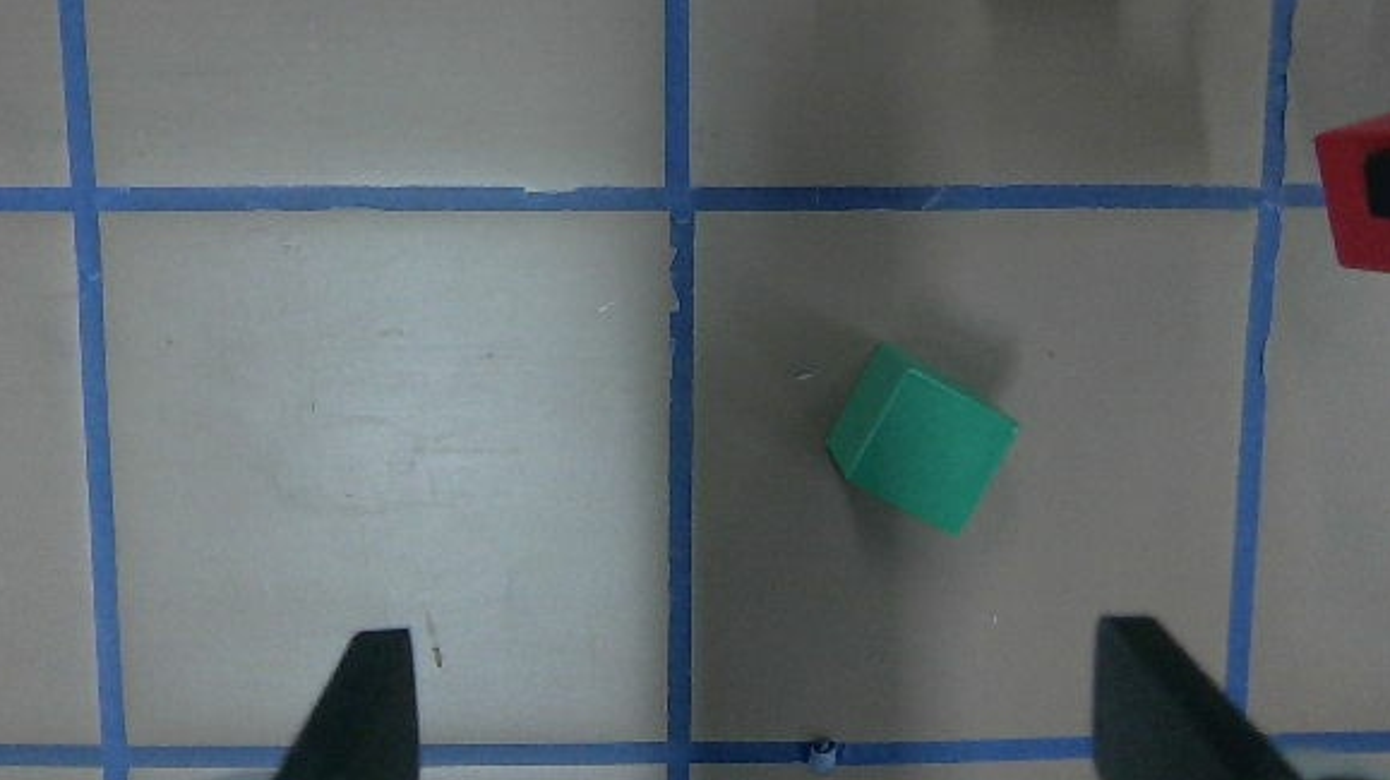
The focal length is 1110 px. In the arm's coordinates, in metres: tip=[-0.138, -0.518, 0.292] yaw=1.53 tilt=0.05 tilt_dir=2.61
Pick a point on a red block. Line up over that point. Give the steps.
Red block: pixel (1369, 162)
Spot straight below the gripper: (678, 340)
Error right in the image ≈ 0.221 m
Error up in the image ≈ 0.067 m
Image right, in the arm's axes = (cos(yaw), sin(yaw)) = (cos(1.53), sin(1.53)) = (0.041, 0.999)
Image up, in the arm's axes = (-sin(yaw), cos(yaw)) = (-0.999, 0.041)
Move = error right × image right + error up × image up = 0.221 × (0.041, 0.999) + 0.067 × (-0.999, 0.041) = (-0.058, 0.224) m
Target = tip + move = (-0.138, -0.518) + (-0.058, 0.224) = (-0.196, -0.294) m
Distance to move = √((-0.058)² + 0.224²) = 0.231 m
Lined up to begin with (within 0.02 m)? 0.231 ≥ 0.02, so no
